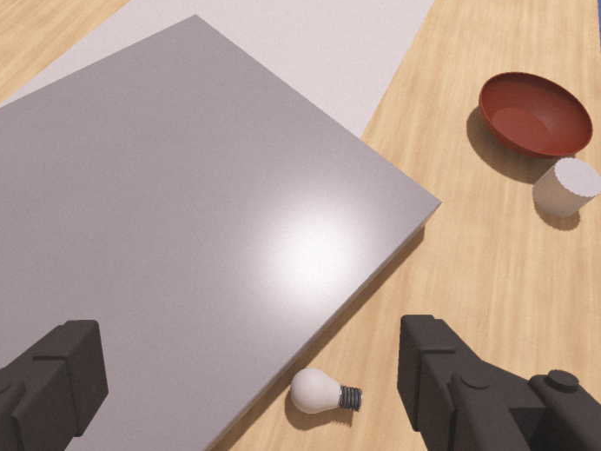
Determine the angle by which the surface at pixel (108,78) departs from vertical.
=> Approximately 90°.
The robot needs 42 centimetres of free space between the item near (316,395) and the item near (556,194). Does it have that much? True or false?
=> False.
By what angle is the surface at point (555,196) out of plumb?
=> Approximately 0°.
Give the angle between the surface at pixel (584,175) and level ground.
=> Approximately 0°.
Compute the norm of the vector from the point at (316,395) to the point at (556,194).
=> Approximately 22 centimetres.
